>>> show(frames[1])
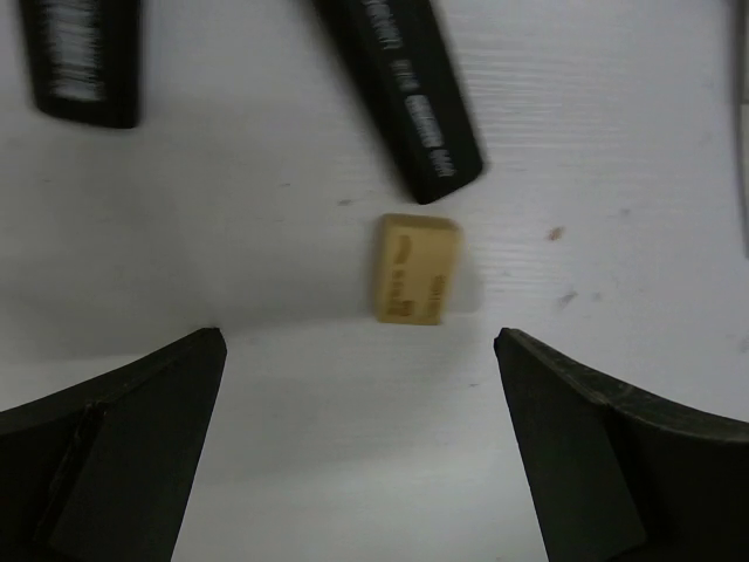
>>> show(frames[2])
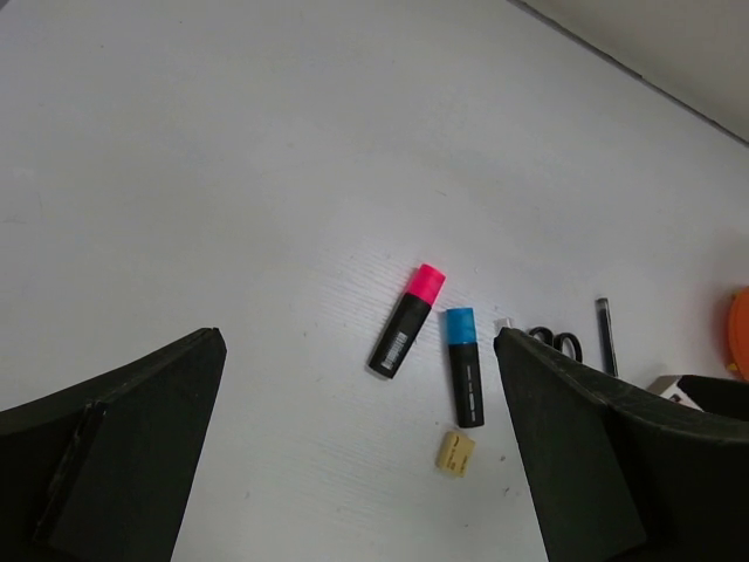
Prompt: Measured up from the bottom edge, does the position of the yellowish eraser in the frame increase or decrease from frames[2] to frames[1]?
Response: increase

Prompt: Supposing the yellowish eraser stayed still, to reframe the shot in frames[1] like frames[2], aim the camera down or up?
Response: up

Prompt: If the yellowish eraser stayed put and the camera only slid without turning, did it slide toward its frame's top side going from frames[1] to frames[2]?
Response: yes

